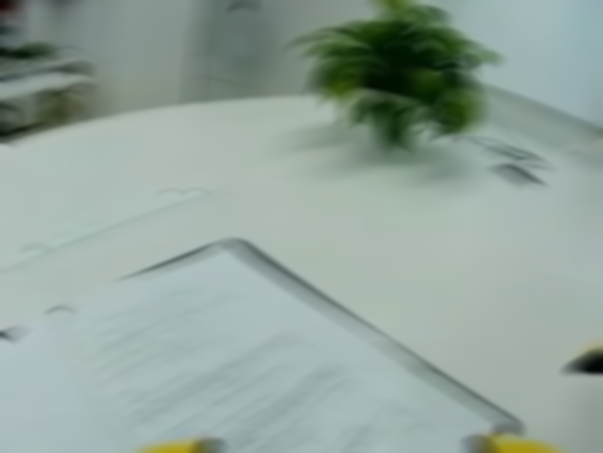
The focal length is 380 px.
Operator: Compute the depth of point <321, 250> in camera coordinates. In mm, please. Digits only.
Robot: 401
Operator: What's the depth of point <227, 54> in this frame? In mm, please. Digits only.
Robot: 3147
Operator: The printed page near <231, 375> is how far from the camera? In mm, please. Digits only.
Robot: 231
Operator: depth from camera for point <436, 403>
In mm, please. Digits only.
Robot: 221
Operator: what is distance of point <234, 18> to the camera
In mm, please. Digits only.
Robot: 2966
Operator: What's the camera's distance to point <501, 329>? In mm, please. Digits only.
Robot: 311
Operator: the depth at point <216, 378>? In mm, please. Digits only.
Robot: 228
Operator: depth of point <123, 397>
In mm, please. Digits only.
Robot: 204
